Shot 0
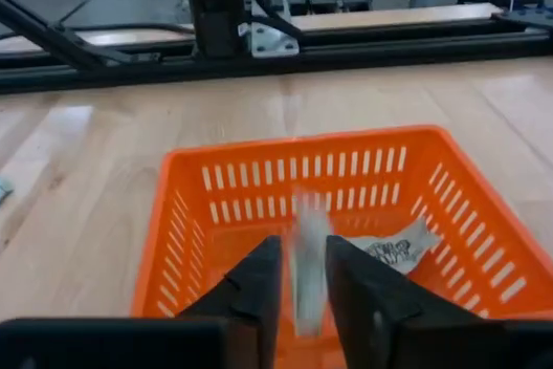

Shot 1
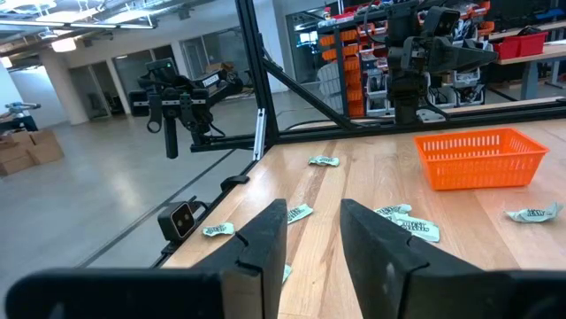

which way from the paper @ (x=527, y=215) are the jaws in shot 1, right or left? Left
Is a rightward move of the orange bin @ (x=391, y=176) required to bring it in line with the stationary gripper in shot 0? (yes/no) No
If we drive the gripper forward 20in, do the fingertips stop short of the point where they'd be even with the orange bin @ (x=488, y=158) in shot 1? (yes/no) No
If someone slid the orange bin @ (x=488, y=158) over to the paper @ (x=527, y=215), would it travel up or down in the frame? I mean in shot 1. Down
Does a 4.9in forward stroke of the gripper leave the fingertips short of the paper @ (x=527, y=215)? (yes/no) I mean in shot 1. Yes
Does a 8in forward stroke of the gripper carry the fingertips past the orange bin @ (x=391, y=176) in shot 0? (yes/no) Yes
